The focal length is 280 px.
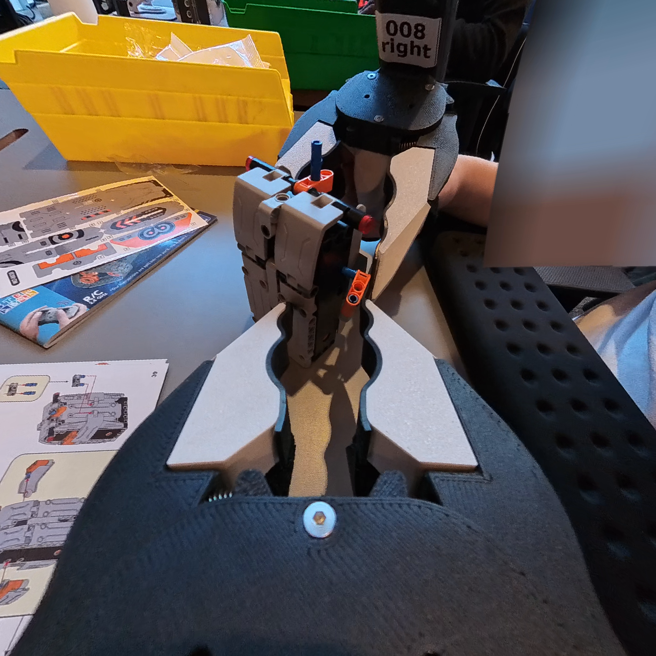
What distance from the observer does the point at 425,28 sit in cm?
15.7

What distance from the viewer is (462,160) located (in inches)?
9.93

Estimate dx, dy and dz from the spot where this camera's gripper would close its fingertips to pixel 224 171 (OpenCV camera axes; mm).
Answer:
(-135, -189, 206)

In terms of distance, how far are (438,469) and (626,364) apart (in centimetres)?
25.9

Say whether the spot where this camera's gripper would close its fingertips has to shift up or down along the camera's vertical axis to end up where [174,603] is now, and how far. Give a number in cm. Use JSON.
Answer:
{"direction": "down", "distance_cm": 5.5}

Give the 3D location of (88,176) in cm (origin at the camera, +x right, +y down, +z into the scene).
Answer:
(-28.3, -18.0, 32.5)

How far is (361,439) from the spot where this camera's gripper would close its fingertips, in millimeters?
90

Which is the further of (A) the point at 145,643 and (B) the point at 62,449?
(B) the point at 62,449

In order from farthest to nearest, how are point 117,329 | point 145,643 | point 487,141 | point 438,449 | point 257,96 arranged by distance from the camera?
point 487,141 → point 257,96 → point 117,329 → point 438,449 → point 145,643

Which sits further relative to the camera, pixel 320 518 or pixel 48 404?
pixel 48 404

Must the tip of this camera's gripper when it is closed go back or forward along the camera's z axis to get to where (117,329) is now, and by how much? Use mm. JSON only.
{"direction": "forward", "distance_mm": 54}

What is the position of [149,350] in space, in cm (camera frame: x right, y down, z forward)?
(-12.9, 1.6, 19.9)

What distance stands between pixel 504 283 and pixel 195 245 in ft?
0.95

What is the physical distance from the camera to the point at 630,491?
0.486ft

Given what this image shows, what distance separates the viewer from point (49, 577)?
12.4 cm

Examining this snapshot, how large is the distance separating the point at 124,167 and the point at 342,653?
1.490 feet

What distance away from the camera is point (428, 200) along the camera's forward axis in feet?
0.52

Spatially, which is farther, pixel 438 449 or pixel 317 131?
pixel 317 131

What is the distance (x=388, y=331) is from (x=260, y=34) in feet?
1.75

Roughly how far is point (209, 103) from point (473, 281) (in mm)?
338

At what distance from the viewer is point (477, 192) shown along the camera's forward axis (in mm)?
258

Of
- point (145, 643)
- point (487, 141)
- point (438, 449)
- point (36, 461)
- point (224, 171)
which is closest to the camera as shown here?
point (145, 643)

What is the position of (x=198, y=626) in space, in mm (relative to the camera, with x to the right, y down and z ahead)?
(-18, 42, 39)

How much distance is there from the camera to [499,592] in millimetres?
42

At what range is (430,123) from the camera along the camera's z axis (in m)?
0.17

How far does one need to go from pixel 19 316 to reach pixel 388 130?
0.944ft

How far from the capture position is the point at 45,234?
0.26m
